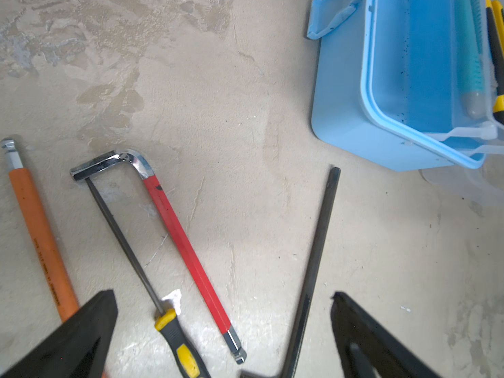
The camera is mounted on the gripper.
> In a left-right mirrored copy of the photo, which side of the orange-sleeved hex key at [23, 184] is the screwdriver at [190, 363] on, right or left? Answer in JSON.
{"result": "left"}
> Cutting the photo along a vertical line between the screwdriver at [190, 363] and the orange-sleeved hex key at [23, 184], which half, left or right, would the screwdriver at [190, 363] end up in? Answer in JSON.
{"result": "right"}
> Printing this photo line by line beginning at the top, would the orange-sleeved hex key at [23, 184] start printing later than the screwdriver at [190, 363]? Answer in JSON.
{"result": "no"}
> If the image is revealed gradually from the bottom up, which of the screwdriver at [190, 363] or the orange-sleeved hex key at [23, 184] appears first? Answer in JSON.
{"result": "the screwdriver"}
